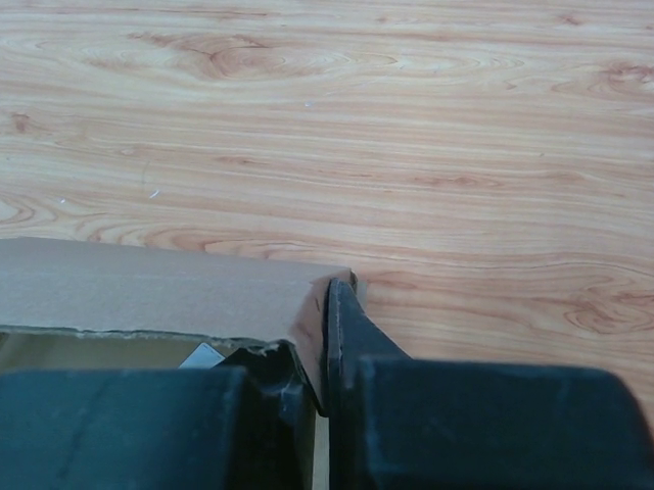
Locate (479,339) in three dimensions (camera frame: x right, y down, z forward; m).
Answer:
(0.079, 0.049, 0.228)

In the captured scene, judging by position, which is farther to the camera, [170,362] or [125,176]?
[125,176]

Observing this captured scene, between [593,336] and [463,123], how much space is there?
6.26 inches

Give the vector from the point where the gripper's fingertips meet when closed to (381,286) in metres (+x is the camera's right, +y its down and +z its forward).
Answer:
(0.038, 0.006, 0.098)

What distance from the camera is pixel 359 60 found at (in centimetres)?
34.3

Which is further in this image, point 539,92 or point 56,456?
point 539,92

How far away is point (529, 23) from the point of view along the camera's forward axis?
351 mm

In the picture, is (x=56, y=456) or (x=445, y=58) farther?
(x=445, y=58)

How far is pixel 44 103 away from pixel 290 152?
8.33 inches

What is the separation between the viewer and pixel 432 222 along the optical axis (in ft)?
0.870

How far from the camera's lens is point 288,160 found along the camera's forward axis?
29.7 cm

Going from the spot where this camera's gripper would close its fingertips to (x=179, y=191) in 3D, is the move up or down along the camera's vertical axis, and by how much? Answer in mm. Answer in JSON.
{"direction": "up", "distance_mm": 53}

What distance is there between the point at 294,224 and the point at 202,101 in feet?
0.448

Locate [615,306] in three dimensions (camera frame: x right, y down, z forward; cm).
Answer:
(15.2, 3.3, 23.2)

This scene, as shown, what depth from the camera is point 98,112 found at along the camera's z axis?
33.4cm

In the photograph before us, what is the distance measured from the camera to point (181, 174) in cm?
29.8

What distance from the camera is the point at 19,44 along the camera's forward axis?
387 millimetres

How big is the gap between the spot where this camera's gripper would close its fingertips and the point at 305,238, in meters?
0.118

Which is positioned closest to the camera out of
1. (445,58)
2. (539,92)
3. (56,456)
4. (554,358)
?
(56,456)

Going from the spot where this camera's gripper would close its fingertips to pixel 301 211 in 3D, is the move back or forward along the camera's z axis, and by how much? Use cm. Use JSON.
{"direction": "forward", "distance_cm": 12.6}

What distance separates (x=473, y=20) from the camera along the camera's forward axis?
1.175 feet

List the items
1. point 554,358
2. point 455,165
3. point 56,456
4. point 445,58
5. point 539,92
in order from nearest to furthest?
point 56,456 < point 554,358 < point 455,165 < point 539,92 < point 445,58

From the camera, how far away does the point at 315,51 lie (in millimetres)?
352

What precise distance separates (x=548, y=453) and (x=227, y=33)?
407mm

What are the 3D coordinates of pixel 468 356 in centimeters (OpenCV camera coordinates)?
(7.2, 5.7, 22.4)

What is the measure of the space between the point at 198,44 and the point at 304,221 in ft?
0.675

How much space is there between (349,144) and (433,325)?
0.137 metres
